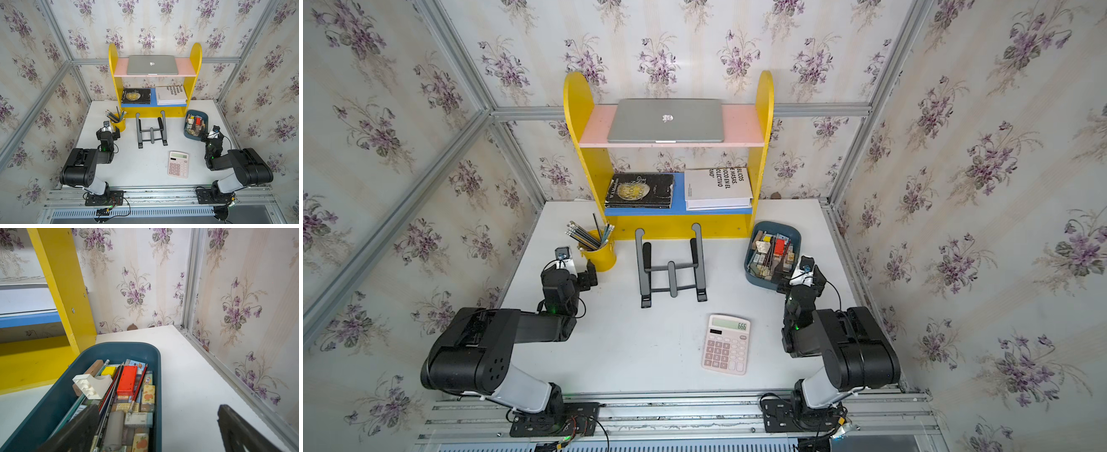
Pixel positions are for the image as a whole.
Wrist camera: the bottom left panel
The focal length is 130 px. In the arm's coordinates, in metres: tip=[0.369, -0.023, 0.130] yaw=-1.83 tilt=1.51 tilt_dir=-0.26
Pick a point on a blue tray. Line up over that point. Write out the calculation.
Blue tray: at (110, 347)
Spot straight below the gripper: (156, 450)
Offset right in the image ~ -0.106 m
Offset up in the image ~ 0.185 m
Image right, in the arm's axes = (cos(yaw), sin(yaw)) = (cos(-1.83), sin(-1.83)) = (-0.256, -0.967)
Image up, in the arm's axes = (-sin(yaw), cos(yaw)) = (0.967, -0.256)
Move = offset right * image right + offset up * image up = -0.106 * (-0.256, -0.967) + 0.185 * (0.967, -0.256) = (0.206, 0.055) m
New position = tip + move = (0.369, -0.023) + (0.206, 0.055) = (0.575, 0.032) m
Distance to move = sqrt(0.206**2 + 0.055**2) = 0.213 m
Already lined up (within 0.02 m)? 0.213 >= 0.02, so no
